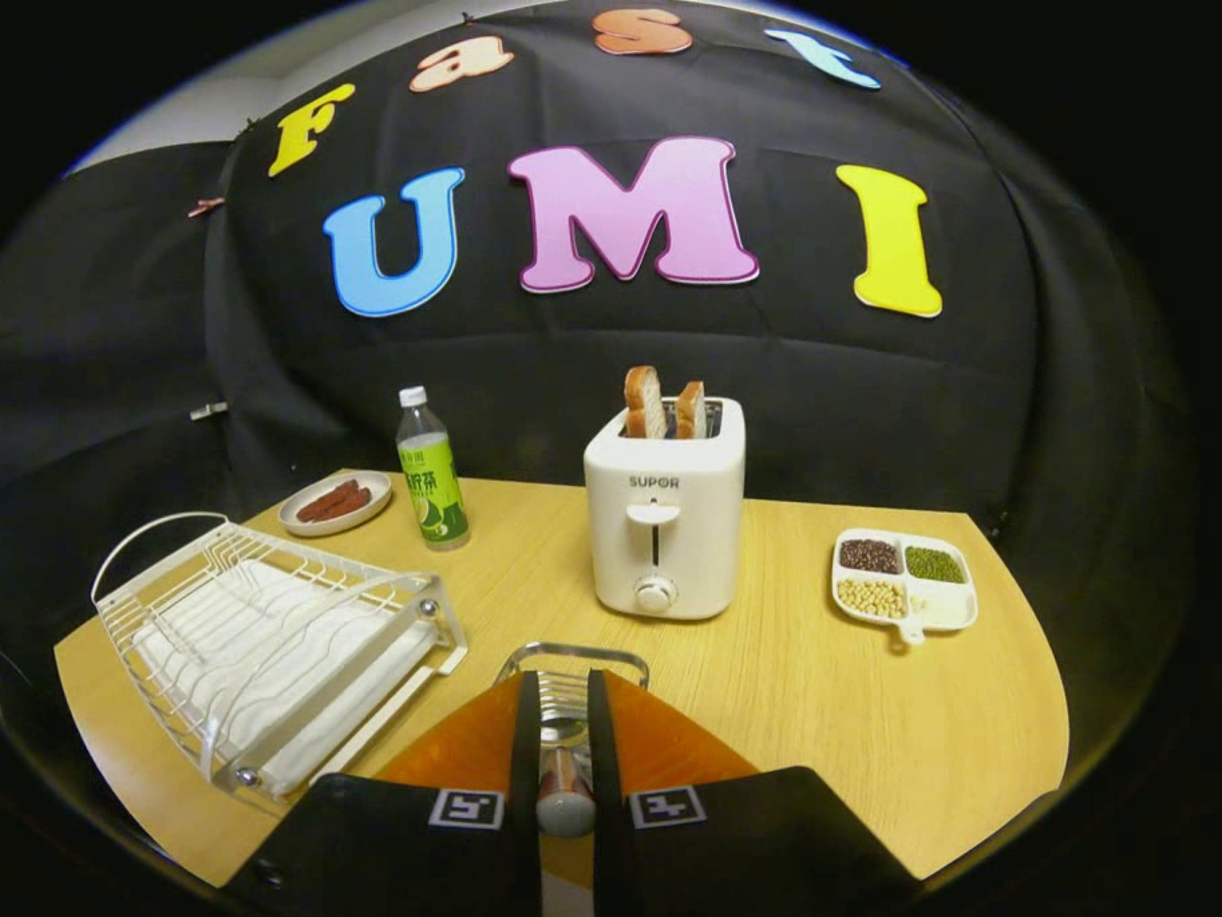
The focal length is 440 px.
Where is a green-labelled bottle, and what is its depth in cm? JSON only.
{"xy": [424, 439], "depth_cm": 45.8}
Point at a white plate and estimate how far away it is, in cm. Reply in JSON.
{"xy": [371, 479], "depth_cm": 71.8}
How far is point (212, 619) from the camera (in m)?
0.371
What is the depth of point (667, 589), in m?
0.335
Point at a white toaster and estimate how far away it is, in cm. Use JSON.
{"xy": [661, 479], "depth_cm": 30.2}
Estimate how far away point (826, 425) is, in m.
0.571
